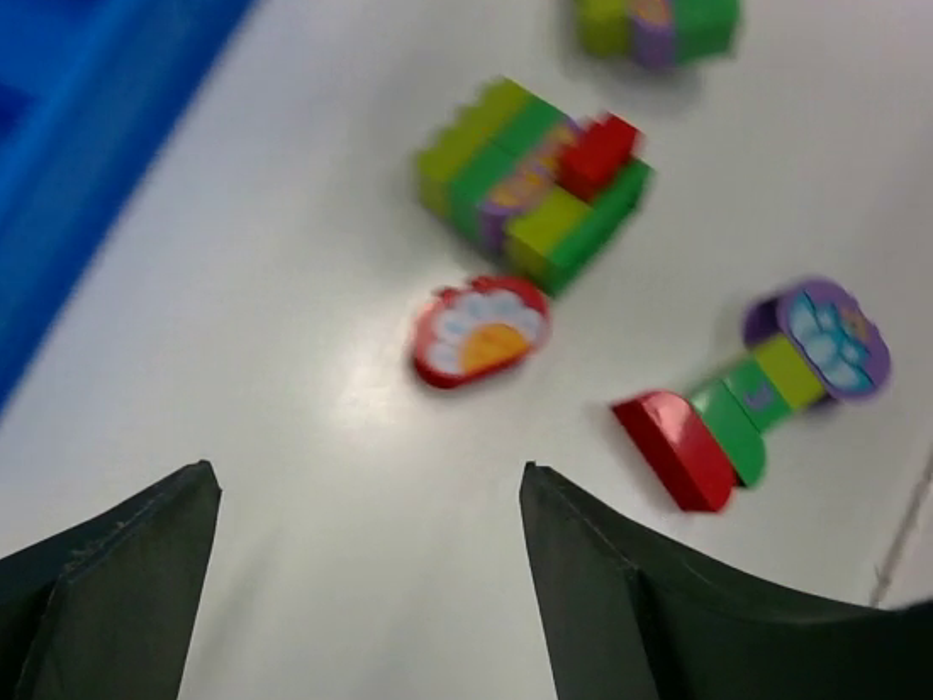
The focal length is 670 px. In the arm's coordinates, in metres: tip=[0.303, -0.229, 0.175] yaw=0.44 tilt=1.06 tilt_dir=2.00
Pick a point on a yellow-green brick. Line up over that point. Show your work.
Yellow-green brick: pixel (504, 97)
Where the gripper would land: (375, 503)
Offset right in the image ≈ 0.061 m
Offset up in the image ≈ 0.184 m
Image right, in the arm's axes = (cos(yaw), sin(yaw)) = (cos(0.44), sin(0.44)) = (0.905, 0.426)
Image up, in the arm's axes = (-sin(yaw), cos(yaw)) = (-0.426, 0.905)
Move = offset right × image right + offset up × image up = 0.061 × (0.905, 0.426) + 0.184 × (-0.426, 0.905) = (-0.023, 0.193) m
New position = tip + move = (0.303, -0.229) + (-0.023, 0.193) = (0.280, -0.036) m
Length of the move = √((-0.023)² + 0.193²) = 0.194 m
Lined up before the move (within 0.02 m)? 0.194 ≥ 0.02, so no
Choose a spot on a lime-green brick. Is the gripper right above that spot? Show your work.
Lime-green brick: pixel (494, 161)
Where the gripper would land: (375, 503)
Offset right in the image ≈ 0.054 m
Offset up in the image ≈ 0.150 m
Image right, in the arm's axes = (cos(yaw), sin(yaw)) = (cos(0.44), sin(0.44)) = (0.905, 0.426)
Image up, in the arm's axes = (-sin(yaw), cos(yaw)) = (-0.426, 0.905)
Move = offset right × image right + offset up × image up = 0.054 × (0.905, 0.426) + 0.150 × (-0.426, 0.905) = (-0.015, 0.159) m
New position = tip + move = (0.303, -0.229) + (-0.015, 0.159) = (0.288, -0.070) m
Length of the move = √((-0.015)² + 0.159²) = 0.160 m
Lined up (within 0.02 m)? 0.160 ≥ 0.02, so no
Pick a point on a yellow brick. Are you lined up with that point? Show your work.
Yellow brick: pixel (781, 360)
Where the gripper would land: (375, 503)
Offset right in the image ≈ 0.185 m
Offset up in the image ≈ 0.061 m
Image right, in the arm's axes = (cos(yaw), sin(yaw)) = (cos(0.44), sin(0.44)) = (0.905, 0.426)
Image up, in the arm's axes = (-sin(yaw), cos(yaw)) = (-0.426, 0.905)
Move = offset right × image right + offset up × image up = 0.185 × (0.905, 0.426) + 0.061 × (-0.426, 0.905) = (0.141, 0.134) m
New position = tip + move = (0.303, -0.229) + (0.141, 0.134) = (0.444, -0.095) m
Length of the move = √(0.141² + 0.134²) = 0.195 m
Lined up (within 0.02 m)? 0.195 ≥ 0.02, so no
